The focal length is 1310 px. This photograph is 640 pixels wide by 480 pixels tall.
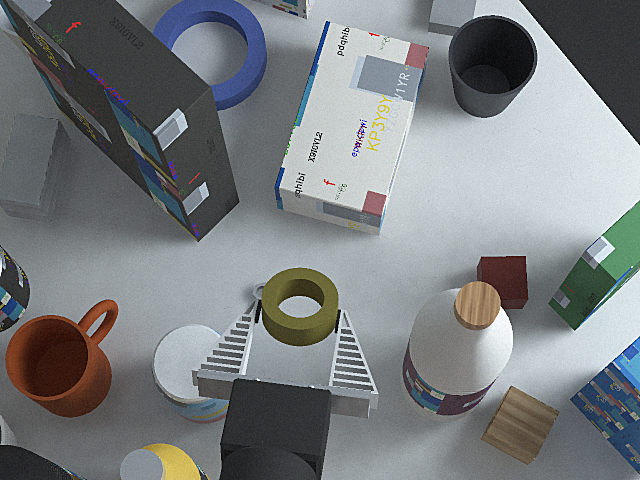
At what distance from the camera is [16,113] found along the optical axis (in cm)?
117.5

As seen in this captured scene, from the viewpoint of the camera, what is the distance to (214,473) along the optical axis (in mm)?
1139

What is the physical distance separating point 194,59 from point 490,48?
28.0cm

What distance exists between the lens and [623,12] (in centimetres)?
208.2

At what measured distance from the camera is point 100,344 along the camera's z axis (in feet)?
3.843

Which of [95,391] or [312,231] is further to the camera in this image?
[312,231]

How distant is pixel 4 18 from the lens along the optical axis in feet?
3.872

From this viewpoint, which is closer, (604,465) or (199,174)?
(199,174)

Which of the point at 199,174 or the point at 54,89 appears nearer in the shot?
the point at 199,174

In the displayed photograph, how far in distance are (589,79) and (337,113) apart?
3.254 feet

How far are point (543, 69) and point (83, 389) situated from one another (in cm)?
52.1

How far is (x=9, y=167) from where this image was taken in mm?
1161

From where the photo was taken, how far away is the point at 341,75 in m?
1.169

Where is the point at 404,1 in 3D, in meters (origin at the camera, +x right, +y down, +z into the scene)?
(0.081, -0.230, 1.258)

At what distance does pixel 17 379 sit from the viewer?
3.551 ft

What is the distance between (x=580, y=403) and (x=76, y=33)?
0.528m

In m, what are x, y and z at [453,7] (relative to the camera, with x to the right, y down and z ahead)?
(0.126, -0.219, 1.232)

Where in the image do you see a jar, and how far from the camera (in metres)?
[178, 372], 1.045 metres
